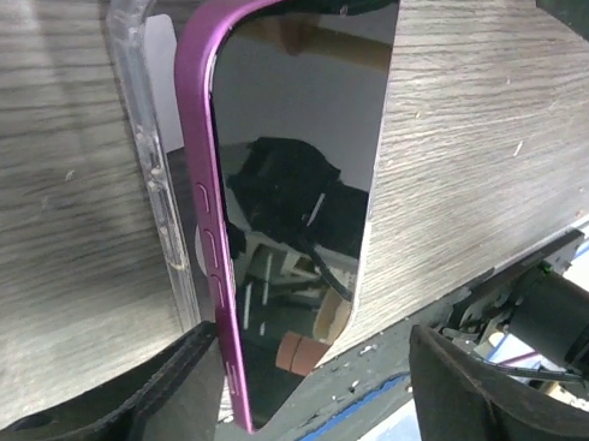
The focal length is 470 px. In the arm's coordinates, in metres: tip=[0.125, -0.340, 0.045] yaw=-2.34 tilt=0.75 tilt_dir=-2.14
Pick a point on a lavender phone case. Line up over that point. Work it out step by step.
Lavender phone case: at (207, 29)
Going straight down, the gripper lands at: (305, 326)
Error right in the picture ≈ -0.017 m
Error up in the picture ≈ 0.089 m
Picture right, in the arm's axes = (cos(yaw), sin(yaw)) = (cos(-2.34), sin(-2.34)) = (-0.696, -0.718)
Picture up, in the arm's axes = (-sin(yaw), cos(yaw)) = (0.718, -0.696)
Move = error right × picture right + error up × picture up = -0.017 × (-0.696, -0.718) + 0.089 × (0.718, -0.696) = (0.076, -0.050) m
Goal = tip + move = (0.125, -0.340) + (0.076, -0.050) = (0.201, -0.390) m
Length of the move = √(0.076² + (-0.050)²) = 0.091 m
Lined up already (within 0.02 m)? 0.091 ≥ 0.02, so no
